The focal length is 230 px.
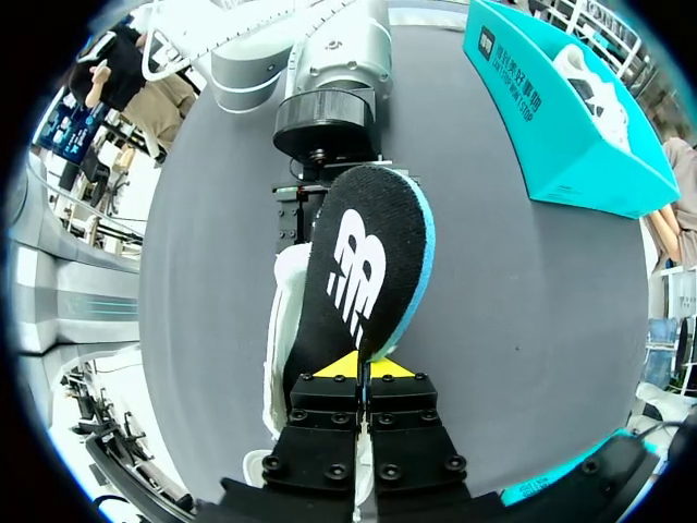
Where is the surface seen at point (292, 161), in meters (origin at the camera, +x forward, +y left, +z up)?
(0.255, 0.092, 0.134)

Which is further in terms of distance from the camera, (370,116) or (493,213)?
(493,213)

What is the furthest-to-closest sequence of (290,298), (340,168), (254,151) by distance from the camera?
(254,151), (340,168), (290,298)

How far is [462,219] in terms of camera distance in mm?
223

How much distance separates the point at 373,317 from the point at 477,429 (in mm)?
223

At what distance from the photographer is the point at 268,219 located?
9.90 inches

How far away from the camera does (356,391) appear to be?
8.1 cm

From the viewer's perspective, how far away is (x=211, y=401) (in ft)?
0.757

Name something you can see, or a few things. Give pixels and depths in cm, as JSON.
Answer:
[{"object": "insole", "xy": [365, 260], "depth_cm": 9.8}]

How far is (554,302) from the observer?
0.195 meters

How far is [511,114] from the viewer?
0.675 feet

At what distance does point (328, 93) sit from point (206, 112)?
18.15 inches

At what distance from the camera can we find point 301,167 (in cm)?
25.4

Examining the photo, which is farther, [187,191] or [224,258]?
[187,191]

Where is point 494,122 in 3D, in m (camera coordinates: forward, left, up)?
(0.233, -0.179, 0.202)

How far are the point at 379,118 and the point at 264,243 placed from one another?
21.6 cm

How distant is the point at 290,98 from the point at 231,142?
0.874 ft

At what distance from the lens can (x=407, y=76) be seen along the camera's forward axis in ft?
0.856
